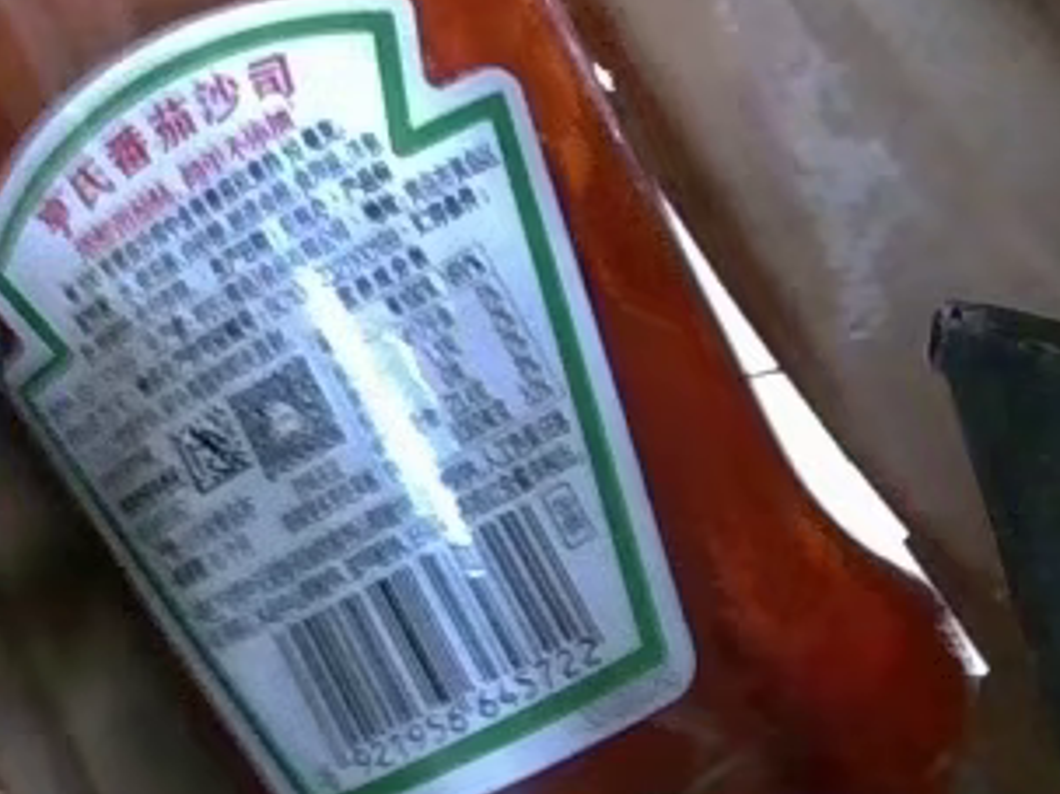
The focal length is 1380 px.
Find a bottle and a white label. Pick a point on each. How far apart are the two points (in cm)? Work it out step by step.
Bottle: at (225, 99), depth ~ 9.9 cm
White label: at (281, 267), depth ~ 9.9 cm
Offset in the image plane ~ 1.3 cm
Depth offset = 9.9 - 9.9 = 0.0 cm
Total distance = sqrt(offset in the image plane**2 + depth offset**2) = sqrt(1.3**2 + 0.0**2) = 1.3 cm
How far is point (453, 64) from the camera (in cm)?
10.1
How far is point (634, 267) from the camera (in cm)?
9.9
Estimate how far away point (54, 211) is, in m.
0.102
